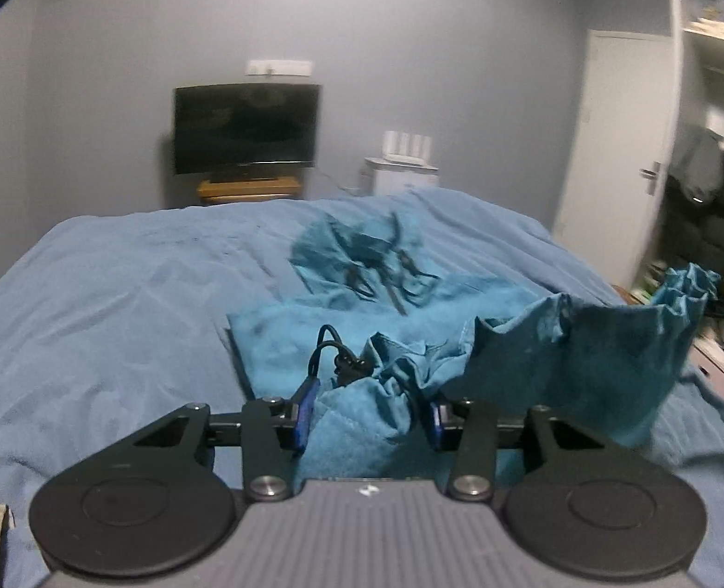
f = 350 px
[request] camera distance: the dark TV located at (x=247, y=128) less than the blue bed located at (x=128, y=294)? Write 1 for yes and 0 for no.
[reply] 0
[request] How far into the scene is the white door located at (x=611, y=146), counting from the camera? Answer in a sentence.
[reply] That's 2.26 m.
[request] Depth of the white cabinet located at (x=401, y=174) from the viewer? Tell me briefly.
[reply] Approximately 2.21 m.
[request] In terms of distance to the camera, which is greater: the surface at (x=537, y=461) or the surface at (x=461, y=83)? Tell me briefly.
[reply] the surface at (x=461, y=83)
[request] Compare the depth of the surface at (x=507, y=149) and the surface at (x=138, y=105). Which is farther? Tell me briefly.
[reply] The surface at (x=507, y=149), I'd say.
